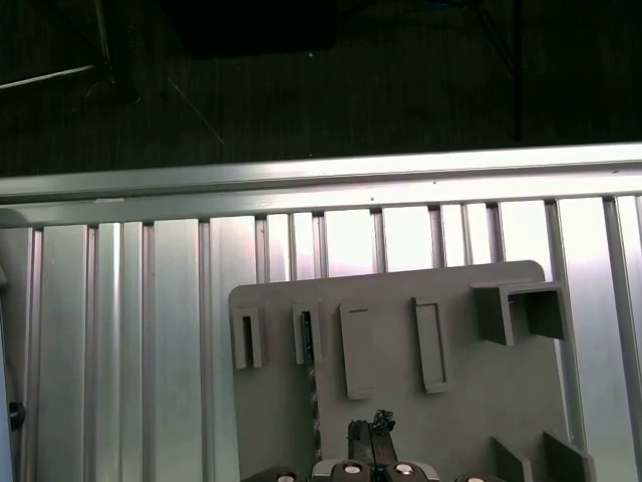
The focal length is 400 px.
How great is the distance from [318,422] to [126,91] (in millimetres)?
1203

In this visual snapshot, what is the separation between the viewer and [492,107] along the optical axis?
1116 mm

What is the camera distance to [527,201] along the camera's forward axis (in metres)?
0.270

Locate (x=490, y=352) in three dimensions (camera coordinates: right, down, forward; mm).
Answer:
(109, 70, 255)

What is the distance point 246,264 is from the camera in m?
0.267

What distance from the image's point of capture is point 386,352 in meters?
0.256

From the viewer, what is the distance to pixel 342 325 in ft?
0.813

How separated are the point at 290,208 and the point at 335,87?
970 millimetres

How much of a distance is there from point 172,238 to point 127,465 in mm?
152

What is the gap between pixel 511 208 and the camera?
0.885 feet

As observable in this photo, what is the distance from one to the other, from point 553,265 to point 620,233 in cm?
5.2

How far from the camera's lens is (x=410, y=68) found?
3.739 ft

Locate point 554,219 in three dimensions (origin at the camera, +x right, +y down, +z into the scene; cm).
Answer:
(16.0, -1.8, 27.0)

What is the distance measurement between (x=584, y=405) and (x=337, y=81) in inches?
41.76

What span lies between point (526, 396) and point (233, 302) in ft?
0.651

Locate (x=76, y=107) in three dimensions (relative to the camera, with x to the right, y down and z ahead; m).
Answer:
(-0.716, -0.402, 1.151)

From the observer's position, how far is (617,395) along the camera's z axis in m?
0.260

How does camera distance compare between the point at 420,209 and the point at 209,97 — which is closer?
the point at 420,209

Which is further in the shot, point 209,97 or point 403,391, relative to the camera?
point 209,97

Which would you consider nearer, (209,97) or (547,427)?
(547,427)

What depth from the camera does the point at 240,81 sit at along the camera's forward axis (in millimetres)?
1146
